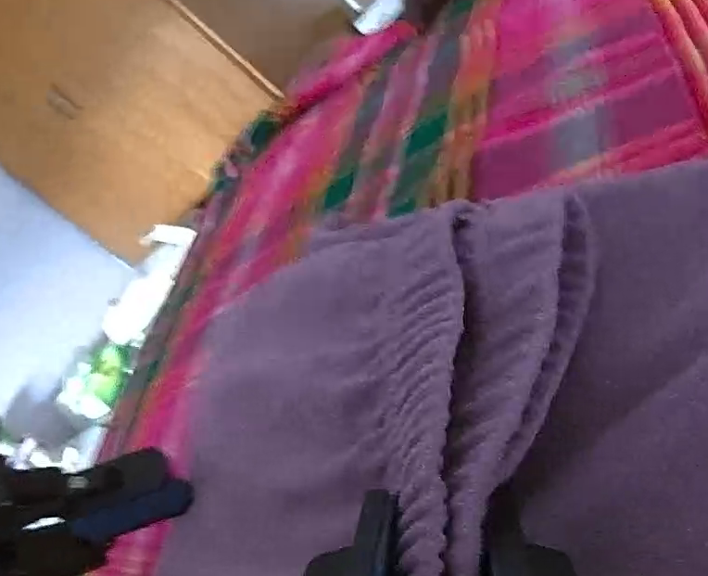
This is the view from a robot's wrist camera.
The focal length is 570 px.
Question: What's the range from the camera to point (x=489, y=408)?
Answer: The camera is 12.5 cm from point (x=489, y=408).

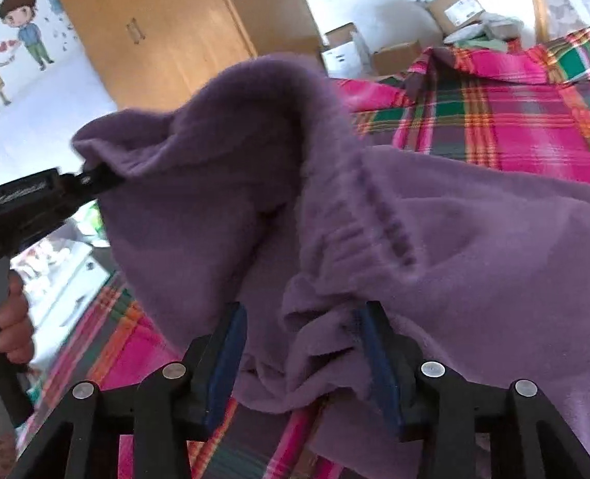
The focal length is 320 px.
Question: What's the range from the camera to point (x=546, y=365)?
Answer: The camera is 9.7 cm from point (x=546, y=365).

